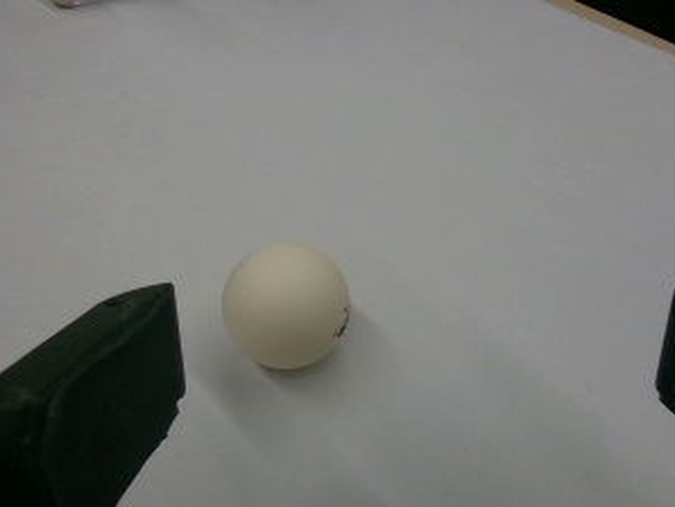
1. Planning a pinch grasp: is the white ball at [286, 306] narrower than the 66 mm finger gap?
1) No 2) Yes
2) Yes
